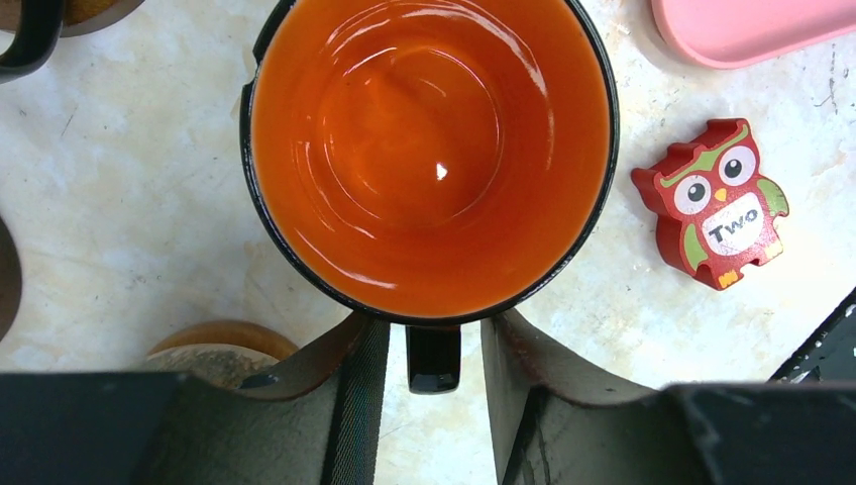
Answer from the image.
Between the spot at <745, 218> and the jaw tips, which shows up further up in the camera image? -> the spot at <745, 218>
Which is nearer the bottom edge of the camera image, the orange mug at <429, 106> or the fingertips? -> the fingertips
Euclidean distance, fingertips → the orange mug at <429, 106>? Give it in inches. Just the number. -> 2.5
